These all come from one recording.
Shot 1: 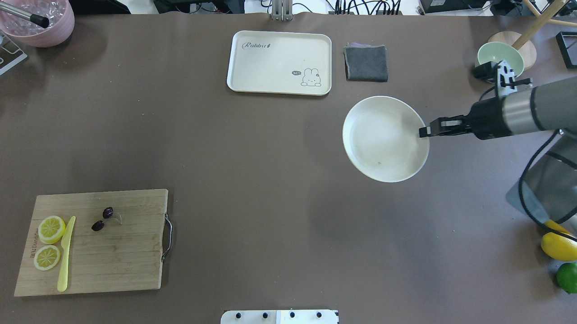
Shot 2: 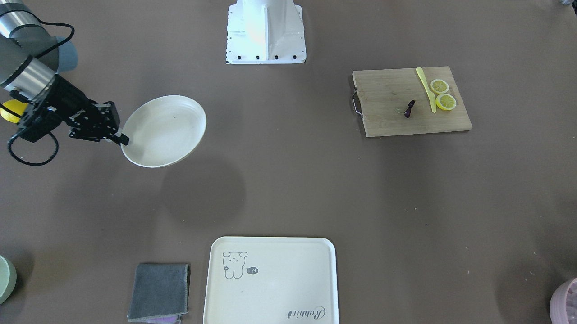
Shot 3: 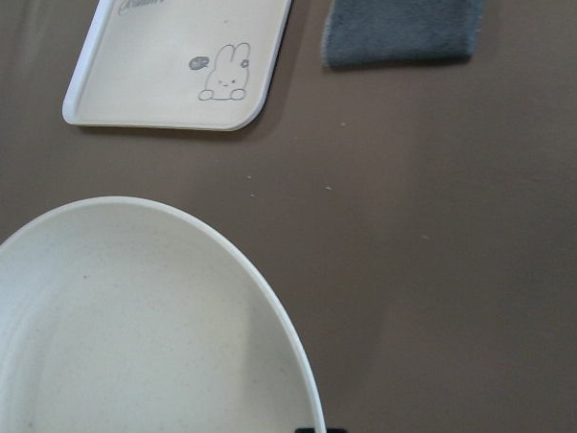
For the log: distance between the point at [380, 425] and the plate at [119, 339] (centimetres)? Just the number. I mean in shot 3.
18.2
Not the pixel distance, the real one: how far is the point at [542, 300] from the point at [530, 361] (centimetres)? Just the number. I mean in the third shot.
3.7
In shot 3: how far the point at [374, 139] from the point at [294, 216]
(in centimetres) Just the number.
8.9
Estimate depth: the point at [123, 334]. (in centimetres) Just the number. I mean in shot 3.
20.2
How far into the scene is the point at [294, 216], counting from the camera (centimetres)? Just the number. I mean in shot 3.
36.5
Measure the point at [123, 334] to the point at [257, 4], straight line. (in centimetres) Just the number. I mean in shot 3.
37.0
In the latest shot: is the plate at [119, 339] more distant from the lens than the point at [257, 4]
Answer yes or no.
no
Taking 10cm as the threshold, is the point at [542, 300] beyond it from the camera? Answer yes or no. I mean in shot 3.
yes
